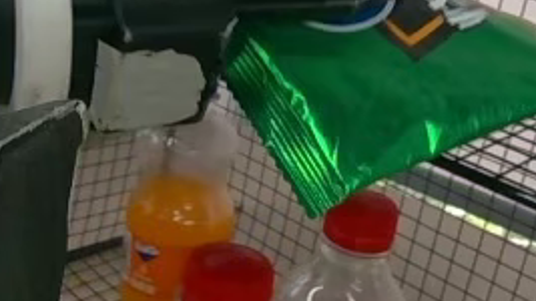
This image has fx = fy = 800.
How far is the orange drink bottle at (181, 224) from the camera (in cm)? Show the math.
True size ~ 5.6 cm
Endpoints: (124, 220), (236, 229)
Apparent size = sqrt((236 - 124)**2 + (229 - 220)**2) = 112 px
Distance = focal length * true size / apparent size = 800 * 5.6 / 112 = 40.0 cm
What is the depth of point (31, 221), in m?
0.083
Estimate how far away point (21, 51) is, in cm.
16.7
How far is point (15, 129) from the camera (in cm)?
8.5
